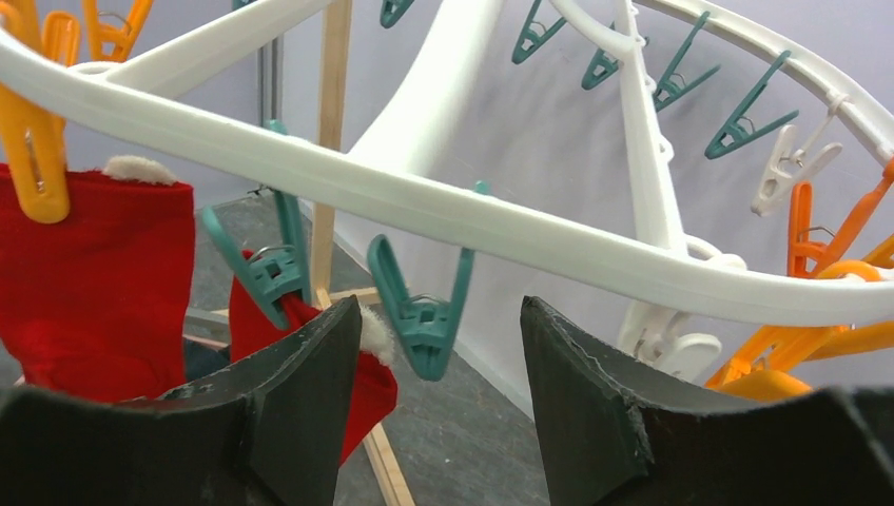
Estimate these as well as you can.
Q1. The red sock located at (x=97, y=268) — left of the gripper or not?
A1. Yes

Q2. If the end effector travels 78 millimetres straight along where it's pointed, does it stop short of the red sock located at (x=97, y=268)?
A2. No

